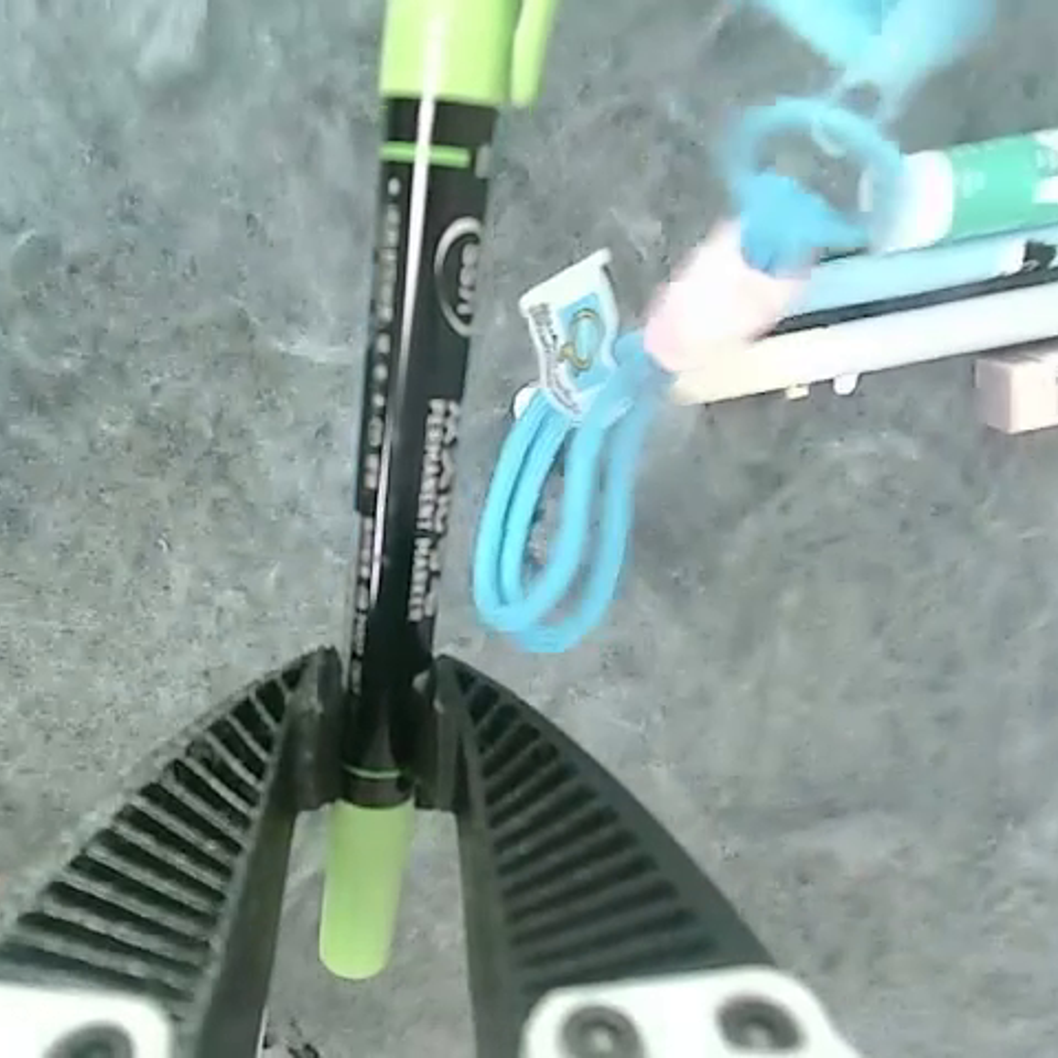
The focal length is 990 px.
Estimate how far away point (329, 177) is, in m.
0.217
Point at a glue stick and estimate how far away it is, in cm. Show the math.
Pixel: (1052, 175)
Opposite edges: (993, 139), (1009, 230)
Size in pixels = sqrt((1009 - 993)^2 + (230 - 139)^2) = 92 px
Real size: about 2.0 cm
Distance = focal length * real size / size in pixels = 990 * 2.0 / 92 = 21.5 cm
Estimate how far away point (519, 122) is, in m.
0.216
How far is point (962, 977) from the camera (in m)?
0.289
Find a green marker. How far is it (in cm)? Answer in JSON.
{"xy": [459, 60], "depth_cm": 10.4}
